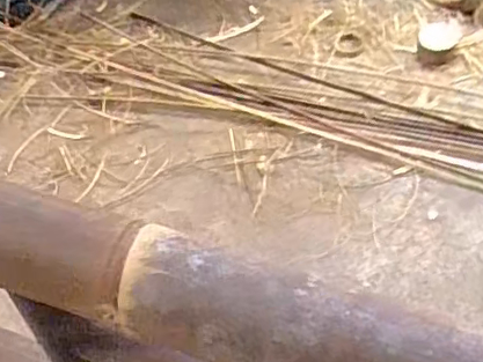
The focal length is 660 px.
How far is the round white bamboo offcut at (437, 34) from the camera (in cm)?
137.0
